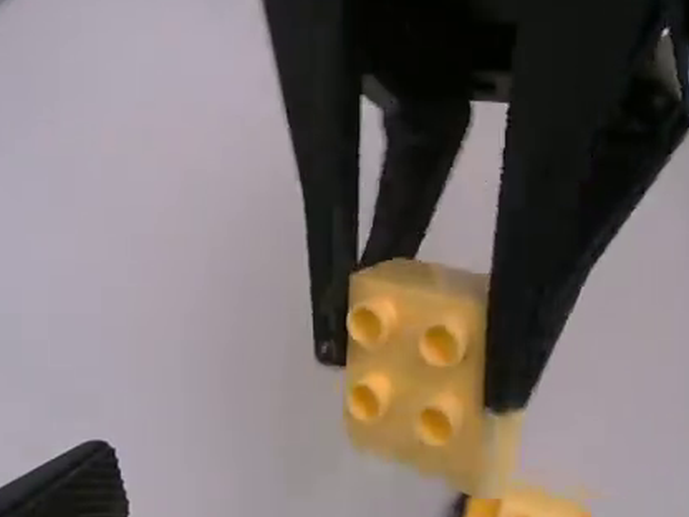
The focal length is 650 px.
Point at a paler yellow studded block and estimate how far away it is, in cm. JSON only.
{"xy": [416, 415], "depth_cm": 11.9}
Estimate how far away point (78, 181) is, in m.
0.356
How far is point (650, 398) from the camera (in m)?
0.333
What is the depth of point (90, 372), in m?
0.293
